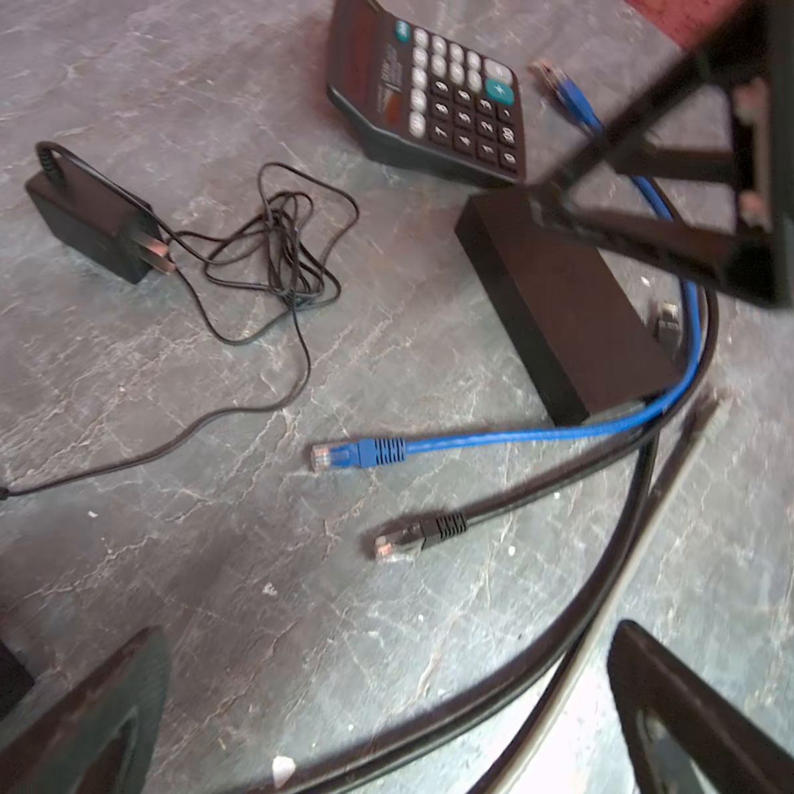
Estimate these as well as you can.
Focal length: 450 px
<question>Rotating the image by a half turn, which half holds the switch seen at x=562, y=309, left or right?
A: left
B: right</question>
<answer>A: left</answer>
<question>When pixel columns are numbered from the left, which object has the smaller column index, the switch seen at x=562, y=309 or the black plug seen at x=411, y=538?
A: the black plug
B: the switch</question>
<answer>A: the black plug</answer>
